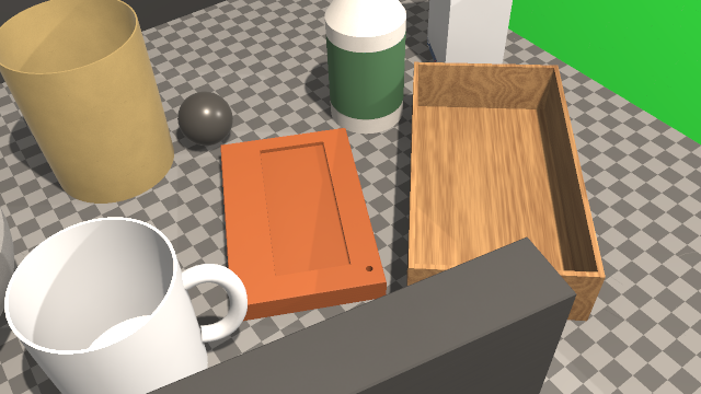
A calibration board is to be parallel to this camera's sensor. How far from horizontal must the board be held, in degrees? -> approx. 43°
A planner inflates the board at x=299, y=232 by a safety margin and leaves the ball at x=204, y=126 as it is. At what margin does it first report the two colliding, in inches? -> approx. 0.4in
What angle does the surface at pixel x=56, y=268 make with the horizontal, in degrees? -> approx. 89°
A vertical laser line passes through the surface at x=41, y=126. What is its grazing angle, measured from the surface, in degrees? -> approx. 1°
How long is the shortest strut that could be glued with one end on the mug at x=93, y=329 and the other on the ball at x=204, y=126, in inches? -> approx. 5.8in
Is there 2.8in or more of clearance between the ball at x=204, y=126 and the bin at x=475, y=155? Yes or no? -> yes
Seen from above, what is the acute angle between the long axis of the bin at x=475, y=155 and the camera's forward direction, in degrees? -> approx. 7°
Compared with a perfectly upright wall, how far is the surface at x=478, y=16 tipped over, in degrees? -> approx. 0°
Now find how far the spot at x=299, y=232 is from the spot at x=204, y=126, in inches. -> approx. 4.8in
